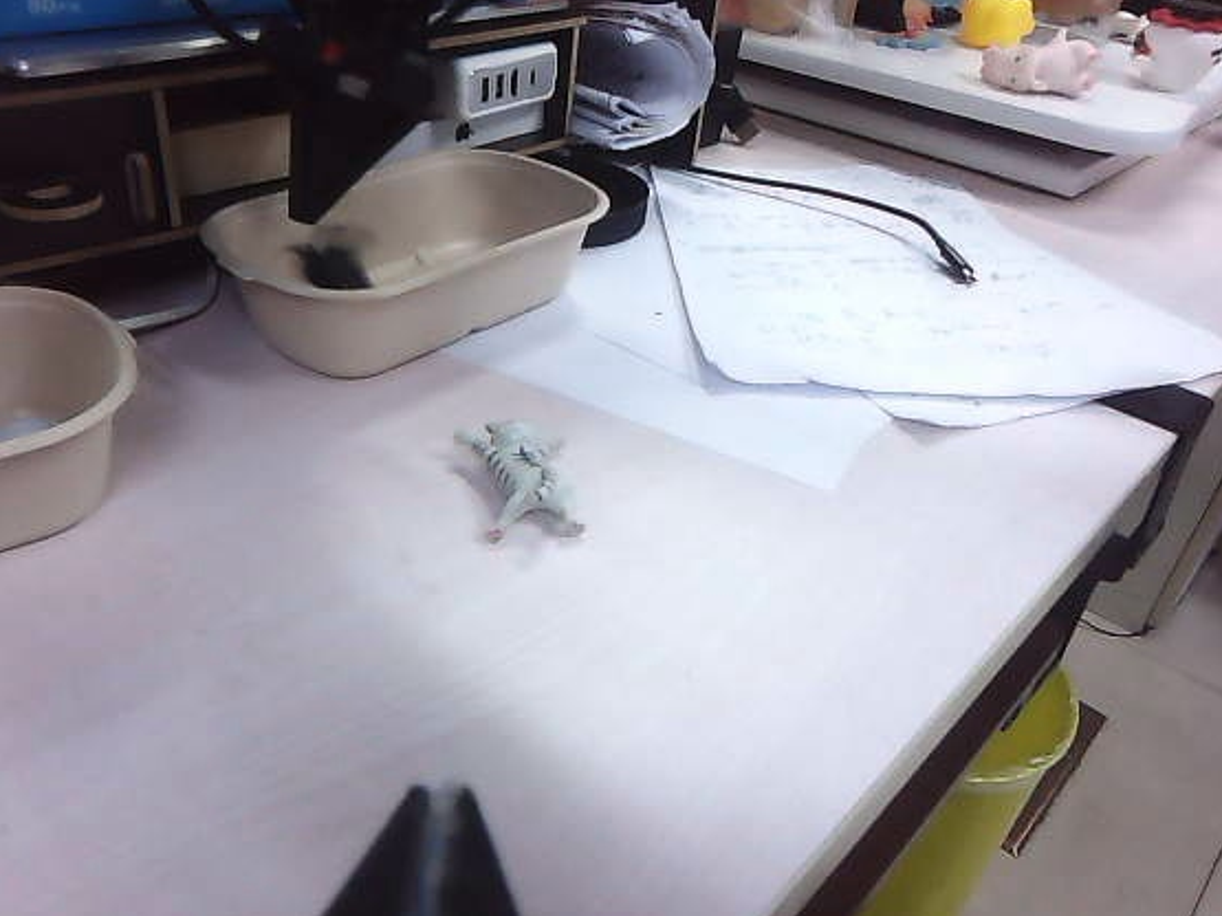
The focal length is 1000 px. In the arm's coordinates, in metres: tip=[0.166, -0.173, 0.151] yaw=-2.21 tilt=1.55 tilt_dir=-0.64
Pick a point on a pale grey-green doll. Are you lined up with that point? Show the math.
Pale grey-green doll: at (520, 474)
Where the gripper would land if lowered straight down: below the picture
Error right in the picture ≈ 0.005 m
Error up in the picture ≈ 0.230 m
Picture right, in the arm's axes = (cos(yaw), sin(yaw)) = (cos(-2.21), sin(-2.21)) = (-0.597, -0.803)
Picture up, in the arm's axes = (-sin(yaw), cos(yaw)) = (0.803, -0.597)
Move = error right × picture right + error up × picture up = 0.005 × (-0.597, -0.803) + 0.230 × (0.803, -0.597) = (0.182, -0.141) m
New position = tip + move = (0.166, -0.173) + (0.182, -0.141) = (0.348, -0.314) m
Length of the move = √(0.182² + (-0.141)²) = 0.230 m
Lined up (within 0.02 m)? 0.230 ≥ 0.02, so no
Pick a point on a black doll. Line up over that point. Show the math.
Black doll: at (337, 263)
Where the gripper would land if lowered straight down: below the picture
Error right in the picture ≈ -0.090 m
Error up in the picture ≈ 0.396 m
Picture right, in the arm's axes = (cos(yaw), sin(yaw)) = (cos(-2.21), sin(-2.21)) = (-0.597, -0.803)
Picture up, in the arm's axes = (-sin(yaw), cos(yaw)) = (0.803, -0.597)
Move = error right × picture right + error up × picture up = -0.090 × (-0.597, -0.803) + 0.396 × (0.803, -0.597) = (0.372, -0.164) m
New position = tip + move = (0.166, -0.173) + (0.372, -0.164) = (0.538, -0.337) m
Length of the move = √(0.372² + (-0.164)²) = 0.407 m
Lined up already (within 0.02 m)? 0.407 ≥ 0.02, so no
